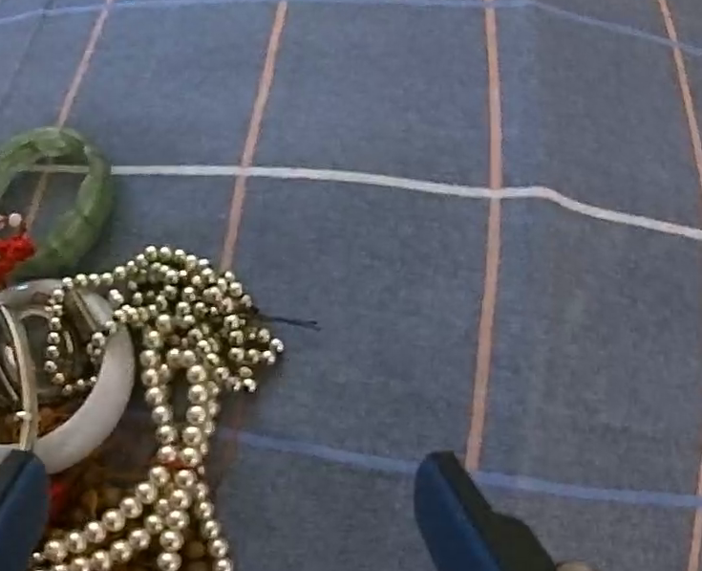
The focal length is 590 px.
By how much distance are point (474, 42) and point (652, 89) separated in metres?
0.079

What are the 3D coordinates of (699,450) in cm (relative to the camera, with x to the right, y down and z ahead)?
(12.2, 5.2, 16.8)

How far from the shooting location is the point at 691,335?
181mm

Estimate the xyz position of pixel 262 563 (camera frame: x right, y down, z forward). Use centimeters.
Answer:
(-2.4, 8.6, 16.5)

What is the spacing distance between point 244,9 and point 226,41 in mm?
20

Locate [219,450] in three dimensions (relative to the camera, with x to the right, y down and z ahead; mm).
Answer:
(-41, 53, 178)

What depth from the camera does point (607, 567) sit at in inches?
6.22

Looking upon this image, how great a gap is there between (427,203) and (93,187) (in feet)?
0.397

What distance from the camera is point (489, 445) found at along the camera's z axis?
0.173 m

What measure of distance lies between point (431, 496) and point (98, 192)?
16.3 cm

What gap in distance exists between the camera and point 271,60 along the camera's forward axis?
0.227 m

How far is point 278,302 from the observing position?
0.193 metres

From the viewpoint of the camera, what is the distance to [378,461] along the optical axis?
17.4 centimetres

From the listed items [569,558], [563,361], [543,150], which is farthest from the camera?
[543,150]

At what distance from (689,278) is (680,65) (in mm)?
100

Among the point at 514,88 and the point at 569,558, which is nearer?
the point at 569,558

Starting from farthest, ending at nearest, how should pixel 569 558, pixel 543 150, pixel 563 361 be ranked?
1. pixel 543 150
2. pixel 563 361
3. pixel 569 558

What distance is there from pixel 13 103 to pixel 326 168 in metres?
0.156

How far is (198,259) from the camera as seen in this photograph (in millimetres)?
200

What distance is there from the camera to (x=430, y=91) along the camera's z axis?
21.6 cm

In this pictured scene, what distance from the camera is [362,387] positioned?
0.182 meters

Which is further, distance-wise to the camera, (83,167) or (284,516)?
(83,167)
